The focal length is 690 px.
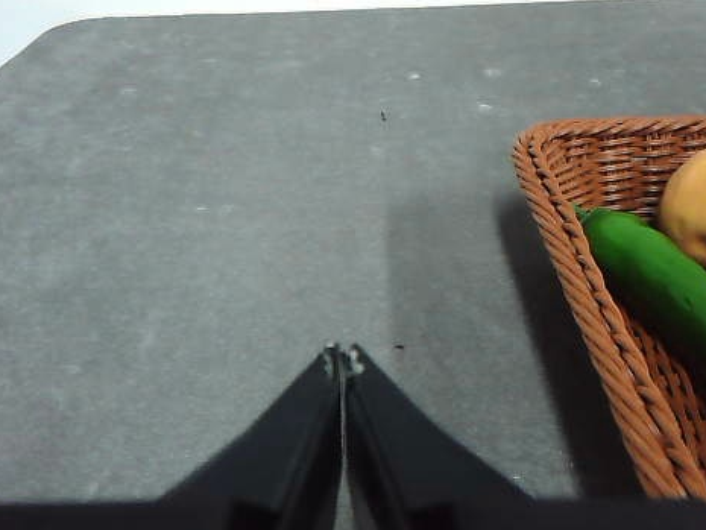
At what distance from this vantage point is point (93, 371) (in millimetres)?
299

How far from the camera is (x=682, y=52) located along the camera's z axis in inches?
22.83

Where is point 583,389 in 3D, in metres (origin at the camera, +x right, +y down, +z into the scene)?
(0.093, 0.050, 0.284)

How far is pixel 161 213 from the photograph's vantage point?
0.399 metres

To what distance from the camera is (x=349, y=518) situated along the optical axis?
0.790 feet

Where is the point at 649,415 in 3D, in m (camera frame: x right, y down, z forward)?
(0.085, 0.043, 0.202)

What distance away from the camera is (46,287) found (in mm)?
346

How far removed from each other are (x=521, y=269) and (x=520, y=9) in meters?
0.441

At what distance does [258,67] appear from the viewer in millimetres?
589

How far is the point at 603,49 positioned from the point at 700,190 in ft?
1.116

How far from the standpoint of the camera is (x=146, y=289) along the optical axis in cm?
34.3

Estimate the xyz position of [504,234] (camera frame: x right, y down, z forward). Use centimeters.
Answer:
(8.2, -1.7, 37.3)

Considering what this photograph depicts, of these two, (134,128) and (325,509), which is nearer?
(325,509)

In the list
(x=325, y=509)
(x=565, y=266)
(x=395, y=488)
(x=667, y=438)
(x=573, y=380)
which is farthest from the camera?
(x=573, y=380)

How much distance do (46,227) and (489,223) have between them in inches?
9.87

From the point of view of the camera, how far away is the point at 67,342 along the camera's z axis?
1.029 feet

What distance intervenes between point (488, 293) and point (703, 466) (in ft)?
0.399

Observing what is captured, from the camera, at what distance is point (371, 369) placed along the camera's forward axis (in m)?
0.121

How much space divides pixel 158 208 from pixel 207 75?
0.218 meters

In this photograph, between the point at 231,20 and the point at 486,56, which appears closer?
the point at 486,56

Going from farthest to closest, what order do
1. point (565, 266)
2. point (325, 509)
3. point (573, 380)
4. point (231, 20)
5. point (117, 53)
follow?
point (231, 20), point (117, 53), point (573, 380), point (565, 266), point (325, 509)

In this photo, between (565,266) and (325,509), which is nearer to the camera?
(325,509)

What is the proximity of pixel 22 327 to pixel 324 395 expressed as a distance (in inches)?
10.31
